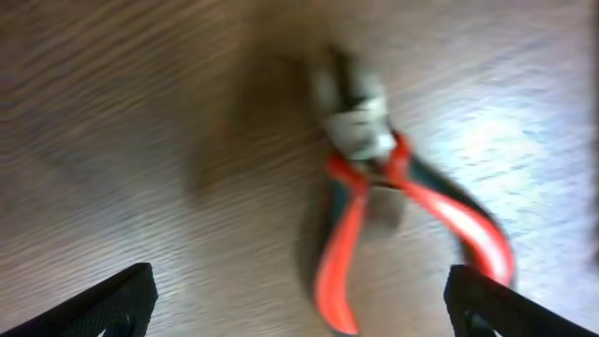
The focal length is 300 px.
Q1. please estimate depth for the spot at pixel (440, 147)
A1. approximately 98mm

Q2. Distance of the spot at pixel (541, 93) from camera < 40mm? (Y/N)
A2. N

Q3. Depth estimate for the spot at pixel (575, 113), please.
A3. approximately 93mm

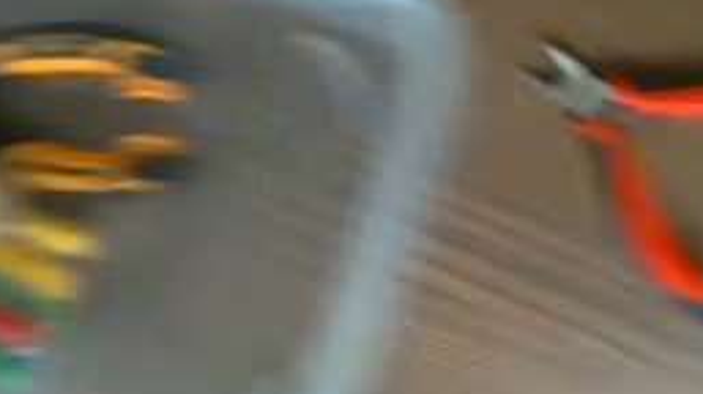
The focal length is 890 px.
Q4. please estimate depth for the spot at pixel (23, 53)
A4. approximately 312mm

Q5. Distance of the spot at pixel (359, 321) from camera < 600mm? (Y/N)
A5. Y

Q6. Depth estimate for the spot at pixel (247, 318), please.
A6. approximately 319mm

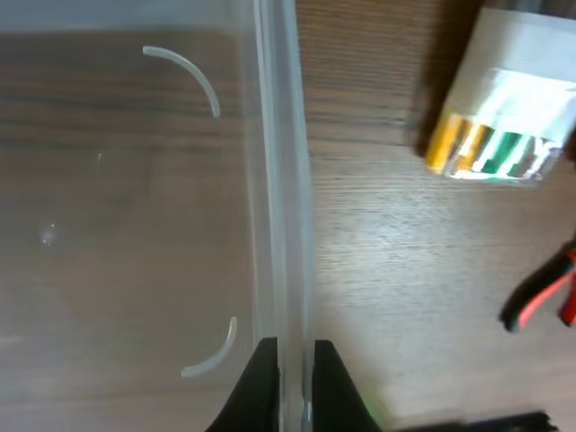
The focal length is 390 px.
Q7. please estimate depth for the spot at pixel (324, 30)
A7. approximately 184mm

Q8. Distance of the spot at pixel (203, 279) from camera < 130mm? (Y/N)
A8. N

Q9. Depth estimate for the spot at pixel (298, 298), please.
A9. approximately 267mm

